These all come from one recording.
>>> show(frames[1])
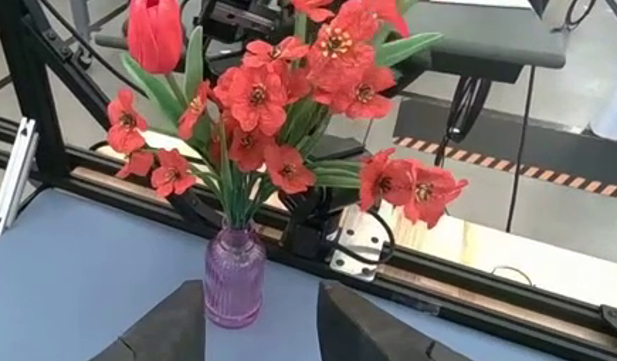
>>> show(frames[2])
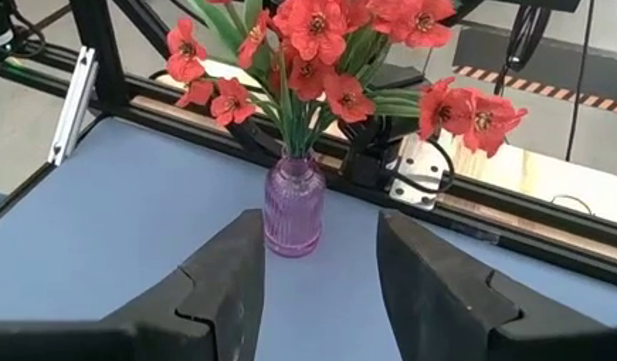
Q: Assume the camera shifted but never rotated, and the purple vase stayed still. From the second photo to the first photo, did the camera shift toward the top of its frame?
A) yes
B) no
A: A
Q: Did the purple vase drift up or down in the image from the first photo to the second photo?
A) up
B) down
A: A
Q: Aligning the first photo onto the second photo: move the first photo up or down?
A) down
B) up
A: B
